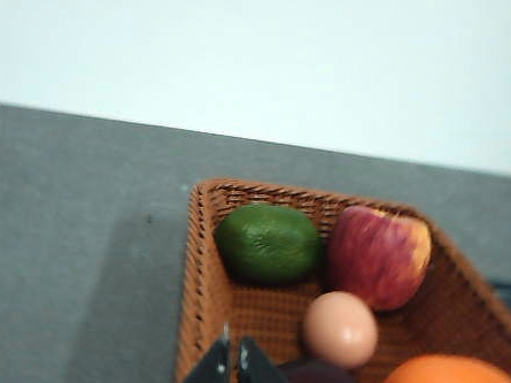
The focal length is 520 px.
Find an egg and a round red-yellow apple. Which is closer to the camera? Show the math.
Egg: pixel (340, 324), depth ~ 30.3 cm
Round red-yellow apple: pixel (378, 247), depth ~ 35.1 cm
Comparison: 30.3 < 35.1
Closer: egg
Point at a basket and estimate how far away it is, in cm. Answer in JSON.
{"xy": [455, 315], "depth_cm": 34.4}
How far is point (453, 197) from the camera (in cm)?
66.9
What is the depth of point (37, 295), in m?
0.355
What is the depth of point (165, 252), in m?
0.431
